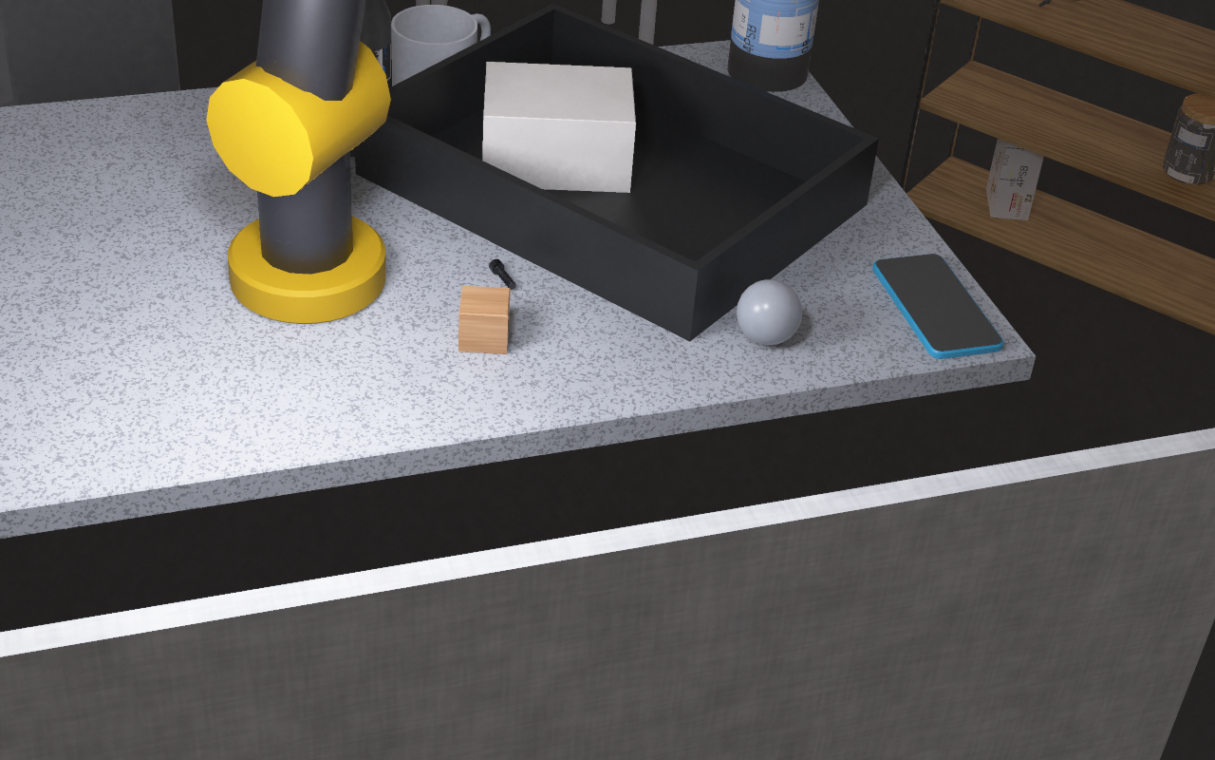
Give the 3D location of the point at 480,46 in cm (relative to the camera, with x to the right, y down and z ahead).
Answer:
(-12.8, -33.6, 179.5)

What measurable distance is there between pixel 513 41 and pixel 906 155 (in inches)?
55.95

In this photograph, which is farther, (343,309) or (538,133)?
(538,133)

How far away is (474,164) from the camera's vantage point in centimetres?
161.9

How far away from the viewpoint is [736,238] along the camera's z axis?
5.082 ft

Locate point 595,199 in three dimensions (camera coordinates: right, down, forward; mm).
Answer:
(-11, -174, 1719)

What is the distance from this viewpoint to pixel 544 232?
5.259ft

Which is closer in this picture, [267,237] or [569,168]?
[267,237]

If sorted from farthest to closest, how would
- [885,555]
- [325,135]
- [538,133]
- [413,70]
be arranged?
[413,70], [538,133], [325,135], [885,555]

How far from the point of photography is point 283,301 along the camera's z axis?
4.985 feet

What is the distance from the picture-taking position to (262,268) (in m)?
1.539

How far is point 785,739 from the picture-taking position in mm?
1312

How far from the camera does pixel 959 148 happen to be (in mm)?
3349

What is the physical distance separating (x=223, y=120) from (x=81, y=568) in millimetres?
1077

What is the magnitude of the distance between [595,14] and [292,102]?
2350 mm

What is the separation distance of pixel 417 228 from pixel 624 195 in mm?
207

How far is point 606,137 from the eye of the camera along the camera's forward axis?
66.57 inches
